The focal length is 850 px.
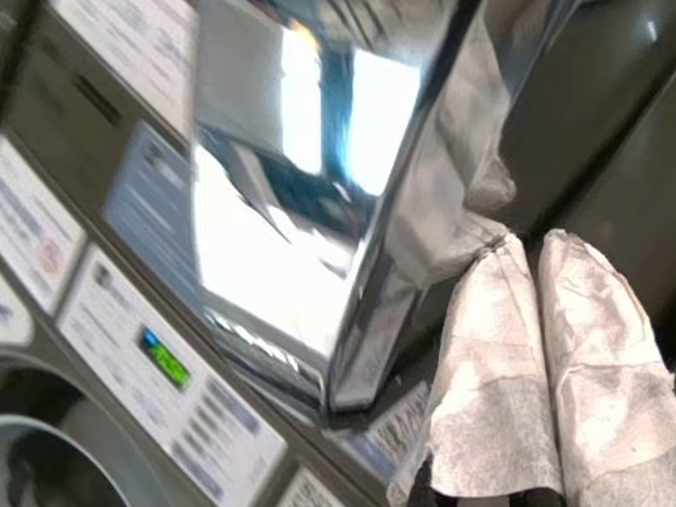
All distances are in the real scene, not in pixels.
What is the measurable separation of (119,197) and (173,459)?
0.242 metres

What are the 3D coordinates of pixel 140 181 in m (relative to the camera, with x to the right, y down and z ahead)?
(-0.170, -0.063, 0.794)

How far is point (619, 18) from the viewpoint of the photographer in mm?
535

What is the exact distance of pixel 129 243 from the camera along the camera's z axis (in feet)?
2.658

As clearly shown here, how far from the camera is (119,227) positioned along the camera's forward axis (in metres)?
0.817

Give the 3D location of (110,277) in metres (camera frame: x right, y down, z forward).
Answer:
(-0.206, 0.023, 0.830)

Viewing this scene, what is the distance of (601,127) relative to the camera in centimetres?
54.2

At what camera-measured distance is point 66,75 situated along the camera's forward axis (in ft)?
2.807

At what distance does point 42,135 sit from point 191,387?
0.300 metres

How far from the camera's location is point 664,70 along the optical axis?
51.7 centimetres

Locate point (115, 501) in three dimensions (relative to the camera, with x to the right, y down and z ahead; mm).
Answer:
(-216, 245, 872)

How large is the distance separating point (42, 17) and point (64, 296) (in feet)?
0.874

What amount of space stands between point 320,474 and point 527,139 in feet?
1.066

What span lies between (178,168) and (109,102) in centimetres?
10.7

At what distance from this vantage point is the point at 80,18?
835 millimetres

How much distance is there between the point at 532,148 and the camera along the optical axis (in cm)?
56.9

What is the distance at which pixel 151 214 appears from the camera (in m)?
0.789
